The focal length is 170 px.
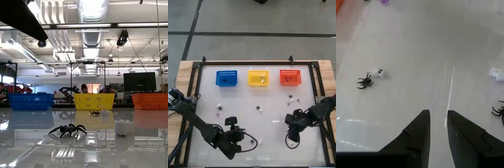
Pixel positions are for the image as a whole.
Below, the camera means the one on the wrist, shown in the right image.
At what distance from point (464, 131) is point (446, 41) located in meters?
0.225

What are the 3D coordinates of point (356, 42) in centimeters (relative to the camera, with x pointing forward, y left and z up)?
(36.0, 13.5, 8.9)

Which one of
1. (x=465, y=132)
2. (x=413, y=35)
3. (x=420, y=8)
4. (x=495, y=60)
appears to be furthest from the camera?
(x=420, y=8)

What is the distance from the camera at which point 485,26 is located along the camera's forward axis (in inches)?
10.43

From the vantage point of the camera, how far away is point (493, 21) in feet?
0.870

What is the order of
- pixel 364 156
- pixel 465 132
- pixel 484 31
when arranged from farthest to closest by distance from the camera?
pixel 484 31 > pixel 465 132 > pixel 364 156

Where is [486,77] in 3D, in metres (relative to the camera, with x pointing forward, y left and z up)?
(0.227, -0.092, 0.008)

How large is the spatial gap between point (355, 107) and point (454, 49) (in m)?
0.191

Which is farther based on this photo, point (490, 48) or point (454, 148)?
point (490, 48)

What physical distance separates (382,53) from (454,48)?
0.447 ft

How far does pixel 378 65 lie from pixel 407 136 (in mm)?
255

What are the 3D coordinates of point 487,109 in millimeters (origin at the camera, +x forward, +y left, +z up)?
(208, -85, -33)

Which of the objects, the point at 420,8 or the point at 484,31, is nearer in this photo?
the point at 484,31

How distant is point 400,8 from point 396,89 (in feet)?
0.645

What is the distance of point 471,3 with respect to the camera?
0.976ft

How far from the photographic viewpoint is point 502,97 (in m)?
0.208

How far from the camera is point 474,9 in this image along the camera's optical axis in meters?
0.290

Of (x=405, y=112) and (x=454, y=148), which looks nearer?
(x=454, y=148)

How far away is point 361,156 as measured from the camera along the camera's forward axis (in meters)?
0.035

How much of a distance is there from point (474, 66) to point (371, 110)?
0.174 m

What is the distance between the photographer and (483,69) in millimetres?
234

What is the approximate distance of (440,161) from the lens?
0.199 m

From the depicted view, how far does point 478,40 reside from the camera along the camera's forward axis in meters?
0.258
